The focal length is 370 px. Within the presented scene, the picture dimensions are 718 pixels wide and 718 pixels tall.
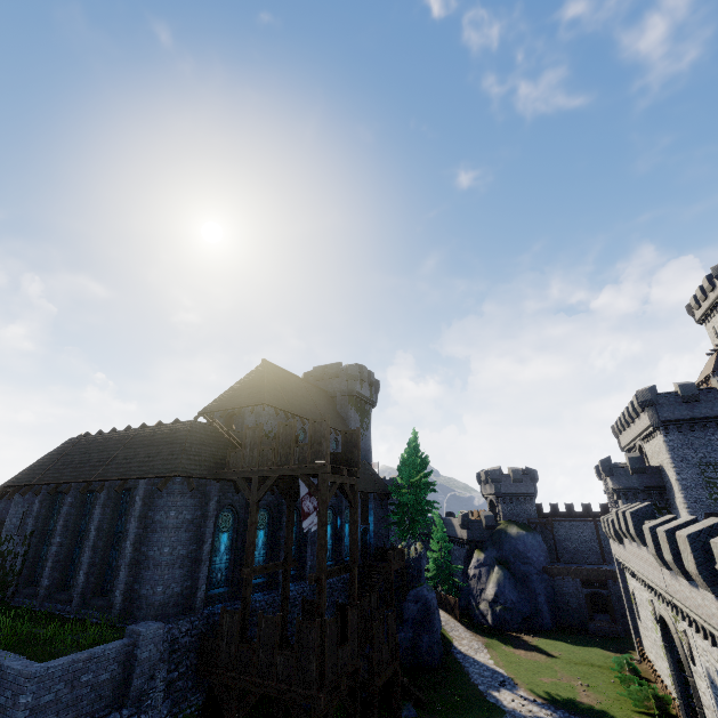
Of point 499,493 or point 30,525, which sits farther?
point 499,493

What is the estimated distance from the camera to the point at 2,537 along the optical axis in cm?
2229

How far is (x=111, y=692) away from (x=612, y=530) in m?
33.2

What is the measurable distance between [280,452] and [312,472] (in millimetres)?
2125

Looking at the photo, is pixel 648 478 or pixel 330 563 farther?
pixel 648 478

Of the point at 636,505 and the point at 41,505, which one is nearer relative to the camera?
the point at 41,505

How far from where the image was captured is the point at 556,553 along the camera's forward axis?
152 ft

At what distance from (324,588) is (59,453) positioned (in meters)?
20.8

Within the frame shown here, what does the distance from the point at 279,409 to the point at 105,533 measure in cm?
1367

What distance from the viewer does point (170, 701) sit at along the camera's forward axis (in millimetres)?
14253

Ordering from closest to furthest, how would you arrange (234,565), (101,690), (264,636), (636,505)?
1. (101,690)
2. (264,636)
3. (234,565)
4. (636,505)

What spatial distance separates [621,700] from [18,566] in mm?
39332

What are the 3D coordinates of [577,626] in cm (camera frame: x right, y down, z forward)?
(2399, 2953, 4054)

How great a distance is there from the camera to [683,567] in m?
14.6

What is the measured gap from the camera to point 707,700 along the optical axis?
1740cm

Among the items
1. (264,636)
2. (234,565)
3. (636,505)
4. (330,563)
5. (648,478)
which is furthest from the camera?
(648,478)

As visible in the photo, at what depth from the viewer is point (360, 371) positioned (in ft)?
147

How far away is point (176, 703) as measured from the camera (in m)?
14.5

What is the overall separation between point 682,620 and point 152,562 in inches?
1010

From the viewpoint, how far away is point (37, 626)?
15.9 metres

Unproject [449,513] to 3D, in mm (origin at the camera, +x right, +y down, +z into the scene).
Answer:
(15952, 27493, 65052)

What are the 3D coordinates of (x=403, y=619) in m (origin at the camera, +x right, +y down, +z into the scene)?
(3.69, 21.80, 30.64)

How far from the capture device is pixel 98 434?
24029mm
